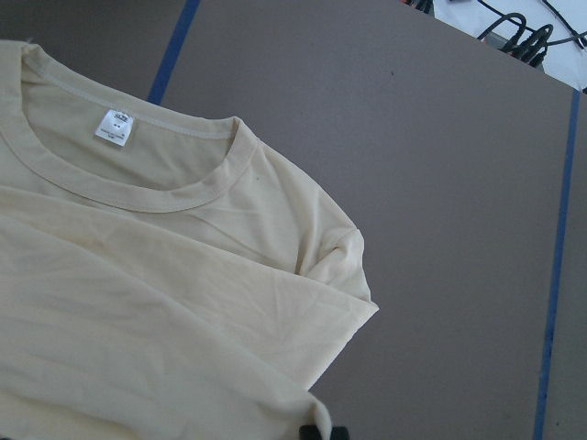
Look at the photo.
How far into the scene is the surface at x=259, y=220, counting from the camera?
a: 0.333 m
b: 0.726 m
a
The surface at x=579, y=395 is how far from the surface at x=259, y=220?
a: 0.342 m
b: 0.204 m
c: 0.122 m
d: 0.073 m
a
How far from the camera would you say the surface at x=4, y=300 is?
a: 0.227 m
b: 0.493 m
a
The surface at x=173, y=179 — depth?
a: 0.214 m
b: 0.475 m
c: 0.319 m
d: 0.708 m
c
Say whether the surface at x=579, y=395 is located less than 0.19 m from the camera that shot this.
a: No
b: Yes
a
